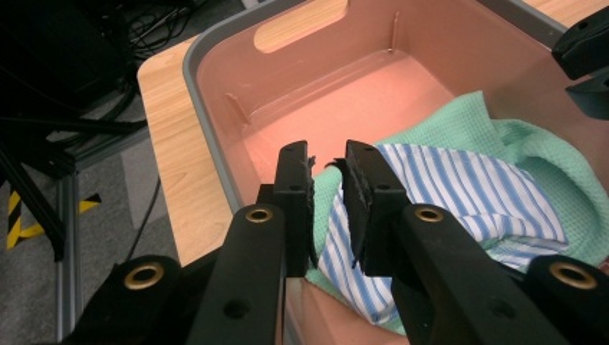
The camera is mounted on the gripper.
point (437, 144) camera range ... 8 in
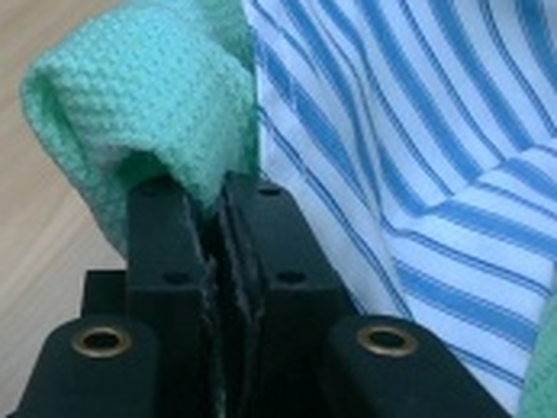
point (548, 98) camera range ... 6 in
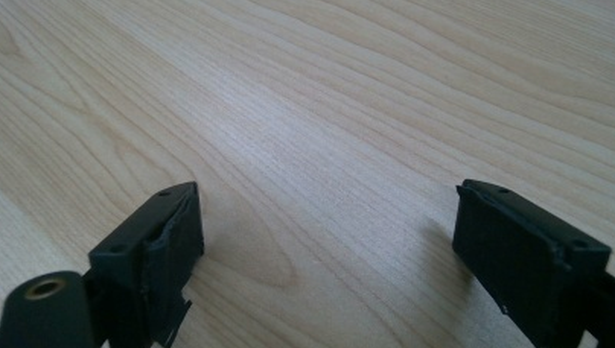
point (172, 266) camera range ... 3 in
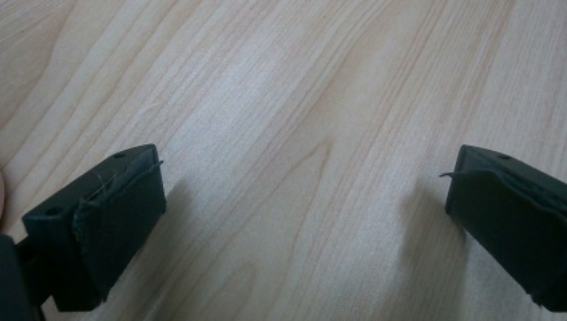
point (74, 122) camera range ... 4 in
